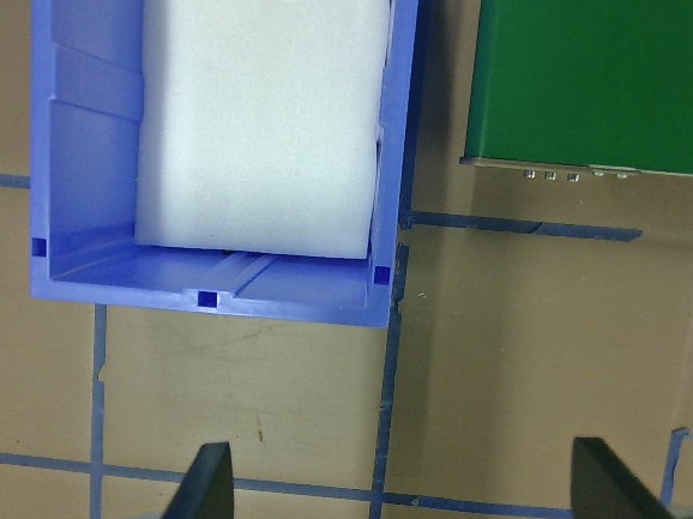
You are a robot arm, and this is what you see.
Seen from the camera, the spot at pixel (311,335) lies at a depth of 44.5 centimetres.
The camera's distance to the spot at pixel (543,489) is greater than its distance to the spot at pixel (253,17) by 7.6 centimetres.
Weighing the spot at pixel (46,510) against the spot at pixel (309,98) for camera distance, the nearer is the spot at pixel (309,98).
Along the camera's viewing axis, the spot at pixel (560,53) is 33.6 centimetres out.
